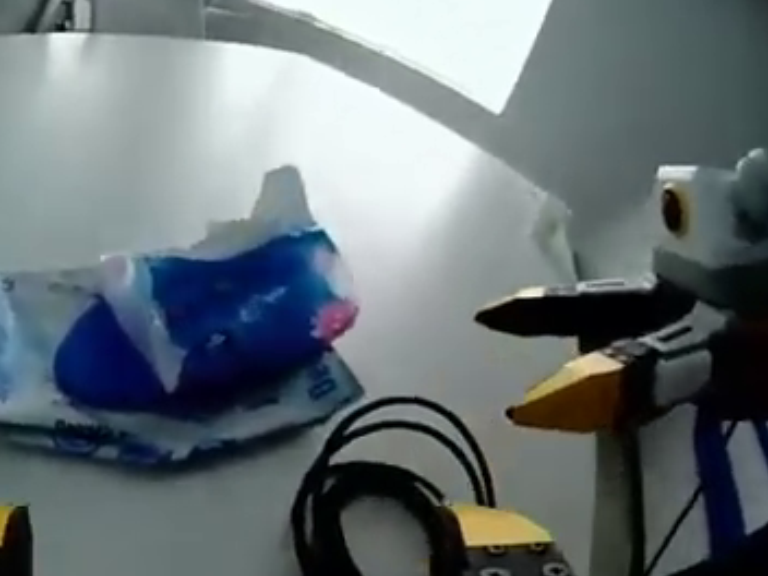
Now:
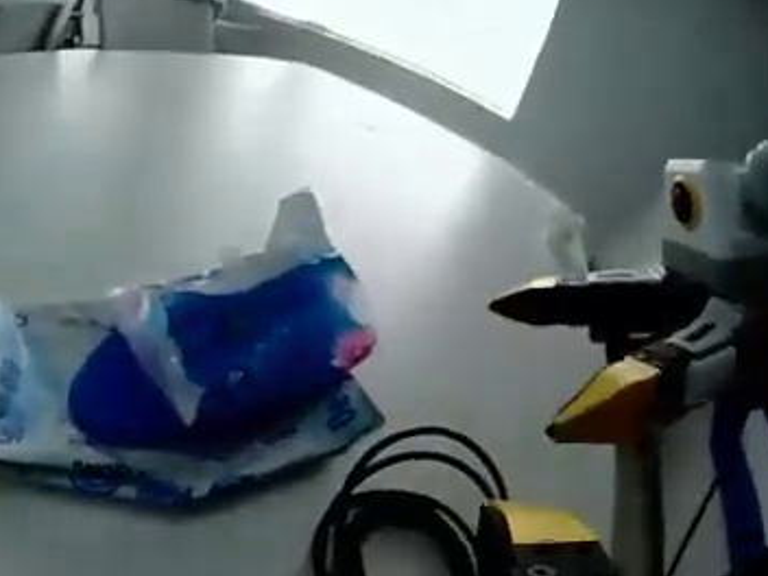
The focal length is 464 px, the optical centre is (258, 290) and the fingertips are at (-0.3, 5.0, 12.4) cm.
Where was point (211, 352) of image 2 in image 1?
[194, 316]
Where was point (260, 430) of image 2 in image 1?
[242, 396]
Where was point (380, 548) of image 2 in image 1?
[359, 516]
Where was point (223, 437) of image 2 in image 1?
[205, 400]
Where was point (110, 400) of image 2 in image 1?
[93, 364]
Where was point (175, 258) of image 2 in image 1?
[161, 229]
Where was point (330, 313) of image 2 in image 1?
[311, 285]
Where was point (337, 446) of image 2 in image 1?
[318, 414]
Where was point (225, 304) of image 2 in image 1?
[209, 270]
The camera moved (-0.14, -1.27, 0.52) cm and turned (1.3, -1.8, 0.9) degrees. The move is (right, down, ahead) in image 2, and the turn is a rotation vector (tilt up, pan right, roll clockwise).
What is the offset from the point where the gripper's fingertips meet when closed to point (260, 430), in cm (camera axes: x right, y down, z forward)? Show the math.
Match in image 1: (242, 396)
Lens distortion: too large to triangulate
Depth ≈ 24.2 cm
Right of the camera ≈ 0.1 cm
Down from the camera ≈ 7.5 cm
From the fingertips = (right, down, depth) - fingertips = (0.1, 7.5, 24.2) - (-0.3, 5.0, 12.4) = (0.4, 2.5, 11.8) cm
If I closed now, would that point be between the fingertips? no
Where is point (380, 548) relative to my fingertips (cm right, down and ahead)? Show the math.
Match in image 1: (359, 516)
Lens distortion: too large to triangulate
Depth ≈ 20.8 cm
Right of the camera ≈ 6.4 cm
Down from the camera ≈ 13.4 cm
From the fingertips = (right, down, depth) - fingertips = (6.4, 13.4, 20.8) - (-0.3, 5.0, 12.4) = (6.7, 8.4, 8.4) cm
If I closed now, would that point be between the fingertips? no
